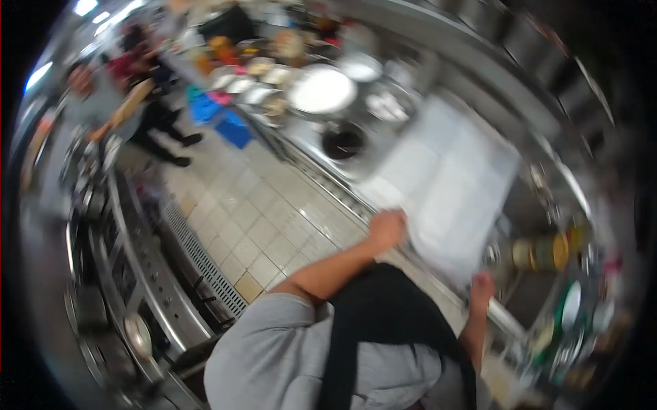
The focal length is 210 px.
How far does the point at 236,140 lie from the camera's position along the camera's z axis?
60.56 inches

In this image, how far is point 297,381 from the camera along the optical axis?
0.135m

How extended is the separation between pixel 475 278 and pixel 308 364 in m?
0.549

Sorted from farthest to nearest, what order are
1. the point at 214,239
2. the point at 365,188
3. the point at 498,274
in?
the point at 214,239 → the point at 498,274 → the point at 365,188

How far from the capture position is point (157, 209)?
1795mm

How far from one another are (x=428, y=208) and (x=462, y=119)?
0.364 meters

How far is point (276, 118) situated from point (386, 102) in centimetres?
43.3

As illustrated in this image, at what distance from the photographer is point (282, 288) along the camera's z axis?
14.89 inches

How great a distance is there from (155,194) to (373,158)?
2.438m

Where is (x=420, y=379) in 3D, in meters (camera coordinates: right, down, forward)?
(0.098, 0.186, 0.151)

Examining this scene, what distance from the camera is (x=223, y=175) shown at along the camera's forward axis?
5.189 ft

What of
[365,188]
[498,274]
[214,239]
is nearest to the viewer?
[365,188]

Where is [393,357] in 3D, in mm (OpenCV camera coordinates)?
(71, 165, 177)

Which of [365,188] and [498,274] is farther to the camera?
[498,274]

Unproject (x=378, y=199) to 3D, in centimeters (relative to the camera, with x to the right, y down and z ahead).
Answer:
(15.1, -2.0, 62.5)

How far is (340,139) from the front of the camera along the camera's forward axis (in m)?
0.849

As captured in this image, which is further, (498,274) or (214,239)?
(214,239)

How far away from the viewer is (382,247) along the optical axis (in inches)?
19.31

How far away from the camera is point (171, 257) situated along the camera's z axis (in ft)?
4.326

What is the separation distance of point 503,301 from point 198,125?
84.89 inches

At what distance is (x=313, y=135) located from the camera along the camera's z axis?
0.665 metres

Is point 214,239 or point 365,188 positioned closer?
point 365,188

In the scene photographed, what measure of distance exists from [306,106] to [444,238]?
0.562 meters
